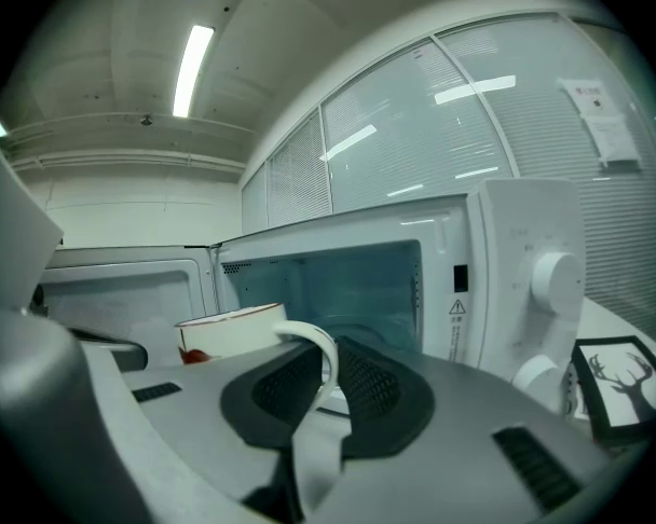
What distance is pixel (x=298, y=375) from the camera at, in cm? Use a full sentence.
Pixel (x=298, y=375) lies at roughly 8 cm from the camera.

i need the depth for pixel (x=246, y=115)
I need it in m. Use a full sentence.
The camera is separated from pixel (x=246, y=115) by 2.02 m.

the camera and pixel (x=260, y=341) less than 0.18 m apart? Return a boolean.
True

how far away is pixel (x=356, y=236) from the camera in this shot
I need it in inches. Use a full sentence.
The range from the camera to pixel (x=356, y=236) is 6 in.

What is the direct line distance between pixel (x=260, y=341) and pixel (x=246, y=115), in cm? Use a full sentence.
Measured point to point, pixel (x=260, y=341) and pixel (x=246, y=115) are 345 cm apart.

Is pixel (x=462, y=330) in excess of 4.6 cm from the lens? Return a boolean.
True

